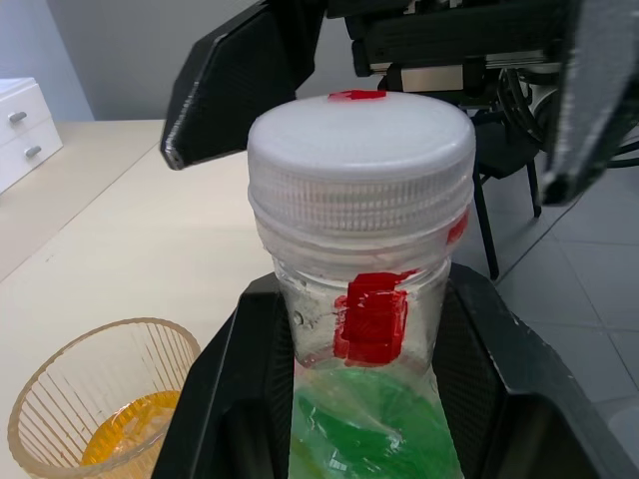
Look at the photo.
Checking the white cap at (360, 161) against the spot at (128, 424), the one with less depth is the white cap at (360, 161).
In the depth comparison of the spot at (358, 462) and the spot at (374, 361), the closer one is the spot at (374, 361).
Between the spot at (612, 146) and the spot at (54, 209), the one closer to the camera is the spot at (612, 146).
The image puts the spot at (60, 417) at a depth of 158 millimetres.
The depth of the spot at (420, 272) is 62 millimetres.
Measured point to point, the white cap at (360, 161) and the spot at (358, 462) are 86 millimetres apart.
